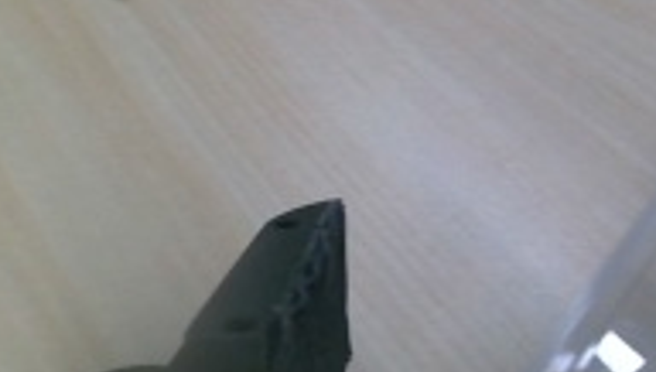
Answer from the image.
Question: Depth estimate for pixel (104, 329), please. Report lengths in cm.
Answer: 14.1cm.

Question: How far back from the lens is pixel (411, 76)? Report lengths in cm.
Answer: 15.0cm.

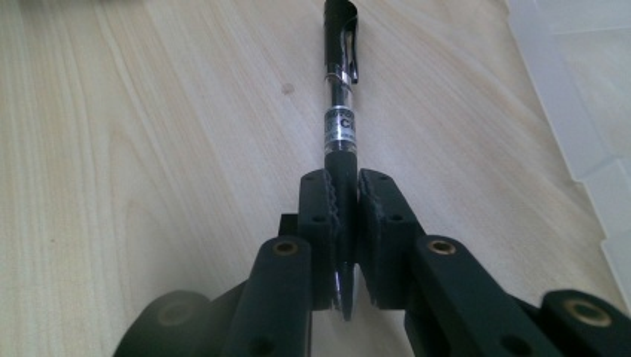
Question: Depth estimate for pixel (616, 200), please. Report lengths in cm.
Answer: 11.3cm.

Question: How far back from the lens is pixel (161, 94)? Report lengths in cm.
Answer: 15.6cm.

